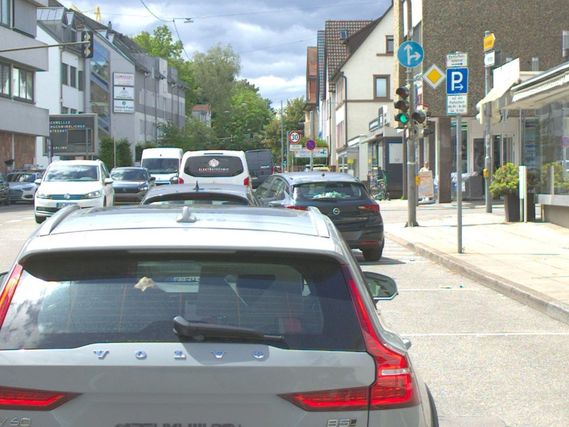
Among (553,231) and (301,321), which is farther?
(553,231)

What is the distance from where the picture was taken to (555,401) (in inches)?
445

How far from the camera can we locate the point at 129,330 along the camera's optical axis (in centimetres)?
571

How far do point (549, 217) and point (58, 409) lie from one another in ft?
99.4

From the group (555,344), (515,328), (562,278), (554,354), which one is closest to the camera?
(554,354)

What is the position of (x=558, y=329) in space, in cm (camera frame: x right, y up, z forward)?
(281, -118, 1617)

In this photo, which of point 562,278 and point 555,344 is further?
point 562,278

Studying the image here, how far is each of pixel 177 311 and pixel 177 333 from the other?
110mm

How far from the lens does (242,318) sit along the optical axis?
6775 mm

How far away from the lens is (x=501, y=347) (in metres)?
14.5

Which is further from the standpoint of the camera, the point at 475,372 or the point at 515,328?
the point at 515,328

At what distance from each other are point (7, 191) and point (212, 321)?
5785cm

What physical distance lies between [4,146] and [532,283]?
6059cm

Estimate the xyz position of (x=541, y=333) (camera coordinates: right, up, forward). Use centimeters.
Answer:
(255, -119, 1568)

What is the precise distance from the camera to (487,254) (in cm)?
2550

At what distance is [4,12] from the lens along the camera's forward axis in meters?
78.8

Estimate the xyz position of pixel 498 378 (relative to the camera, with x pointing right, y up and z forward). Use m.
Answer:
(1.71, -1.31, 12.56)

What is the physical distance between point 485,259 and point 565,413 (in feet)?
44.6

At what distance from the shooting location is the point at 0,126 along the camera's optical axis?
77.2 meters

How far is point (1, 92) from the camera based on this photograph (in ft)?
254

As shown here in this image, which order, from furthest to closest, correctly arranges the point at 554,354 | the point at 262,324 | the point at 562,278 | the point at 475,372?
the point at 562,278
the point at 554,354
the point at 475,372
the point at 262,324

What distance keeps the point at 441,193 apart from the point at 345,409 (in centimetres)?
4834

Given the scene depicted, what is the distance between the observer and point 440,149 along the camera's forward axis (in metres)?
59.3
